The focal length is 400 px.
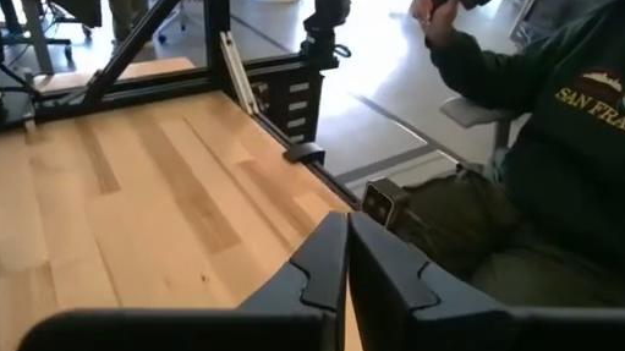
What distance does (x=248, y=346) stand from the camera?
3.6cm

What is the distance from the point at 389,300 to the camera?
68mm

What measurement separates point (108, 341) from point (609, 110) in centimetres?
84.5

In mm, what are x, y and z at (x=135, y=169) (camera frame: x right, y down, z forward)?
(-251, -9, 559)

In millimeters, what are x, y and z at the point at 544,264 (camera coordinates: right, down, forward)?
(437, 168, 745)

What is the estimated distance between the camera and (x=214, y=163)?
58.6 centimetres

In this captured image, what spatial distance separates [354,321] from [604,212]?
1.843ft

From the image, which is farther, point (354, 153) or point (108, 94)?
point (354, 153)

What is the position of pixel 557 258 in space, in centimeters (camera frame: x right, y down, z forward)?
(46.1, 15.7, 74.6)

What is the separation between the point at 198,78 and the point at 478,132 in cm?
207.6

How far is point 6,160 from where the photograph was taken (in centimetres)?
54.9

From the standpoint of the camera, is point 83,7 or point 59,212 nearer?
point 83,7

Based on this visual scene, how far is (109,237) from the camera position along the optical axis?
453 millimetres

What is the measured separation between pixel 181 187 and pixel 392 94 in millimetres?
2452

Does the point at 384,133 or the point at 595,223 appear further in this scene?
the point at 384,133

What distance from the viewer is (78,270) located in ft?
1.353

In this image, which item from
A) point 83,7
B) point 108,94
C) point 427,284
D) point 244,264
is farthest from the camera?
point 108,94

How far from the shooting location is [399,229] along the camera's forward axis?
1.573 ft

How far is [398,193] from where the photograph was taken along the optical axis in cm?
46.7

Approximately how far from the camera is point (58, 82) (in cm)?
72.0

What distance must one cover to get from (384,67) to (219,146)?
2817mm

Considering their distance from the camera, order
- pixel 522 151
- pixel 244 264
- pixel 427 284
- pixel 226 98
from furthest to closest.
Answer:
pixel 522 151 > pixel 226 98 > pixel 244 264 > pixel 427 284

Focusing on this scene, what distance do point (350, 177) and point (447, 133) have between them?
819 millimetres
